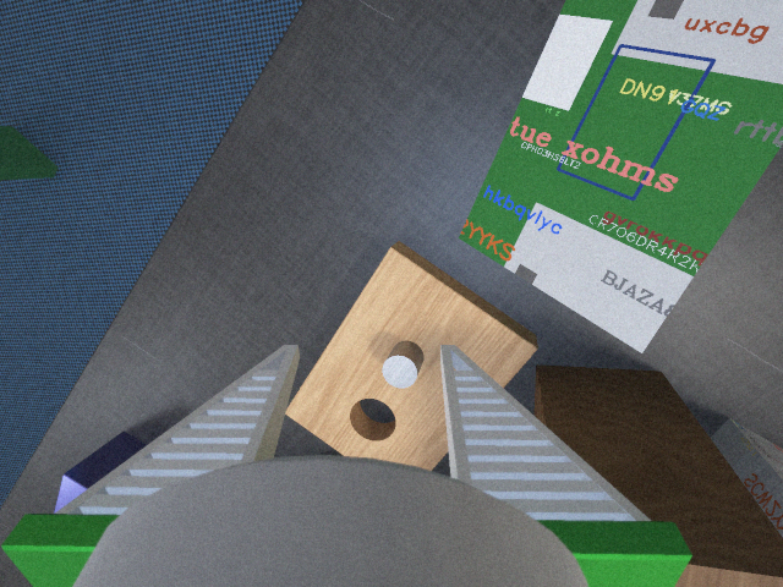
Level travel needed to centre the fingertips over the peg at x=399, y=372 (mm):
51 millimeters
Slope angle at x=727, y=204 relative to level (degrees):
38 degrees
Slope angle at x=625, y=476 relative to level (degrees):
90 degrees
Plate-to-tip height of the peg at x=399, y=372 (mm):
19 millimeters
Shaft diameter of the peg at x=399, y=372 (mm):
18 millimeters
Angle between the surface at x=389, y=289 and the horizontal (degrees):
0 degrees
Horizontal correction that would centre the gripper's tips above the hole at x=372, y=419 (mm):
97 millimeters
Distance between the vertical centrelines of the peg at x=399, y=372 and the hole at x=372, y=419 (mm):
46 millimeters
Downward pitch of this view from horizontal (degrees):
69 degrees
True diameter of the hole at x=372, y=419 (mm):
27 millimeters
